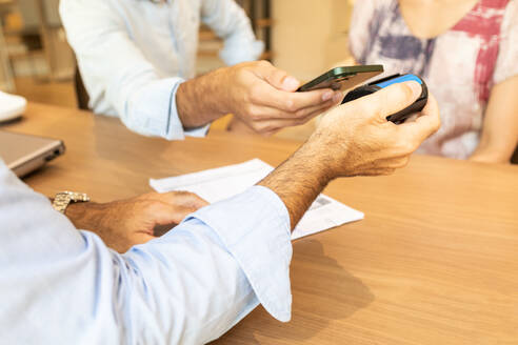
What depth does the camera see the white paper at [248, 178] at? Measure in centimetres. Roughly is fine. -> About 91 cm from the camera.
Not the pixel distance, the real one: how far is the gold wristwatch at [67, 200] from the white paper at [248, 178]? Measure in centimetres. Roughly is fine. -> 26 cm
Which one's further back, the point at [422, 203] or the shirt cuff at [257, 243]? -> The point at [422, 203] is further away.
